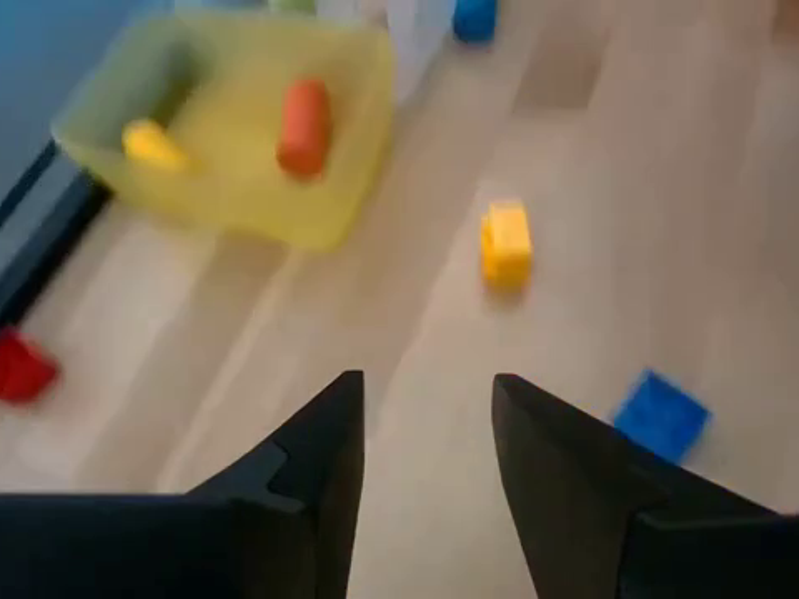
Would moving the small orange block located at x=503, y=225 leftward in the camera view bring it horizontally closer to the red block located at x=12, y=368?
yes
Treated as a south-up map, would the red block located at x=12, y=368 lie to the south of the small orange block located at x=503, y=225?
no
Numbering the items starting from the image's right edge, which gets number 1, the red block located at x=12, y=368 or the small orange block located at x=503, y=225?
the small orange block
If the yellow bin located at x=200, y=67 were shoved to the left across the picture, would it head toward the middle or the edge?
the edge
If air were blown at the yellow bin located at x=200, y=67 from the outside inward toward the photo's middle, which way would the yellow bin located at x=200, y=67 be pushed, right or left?
right
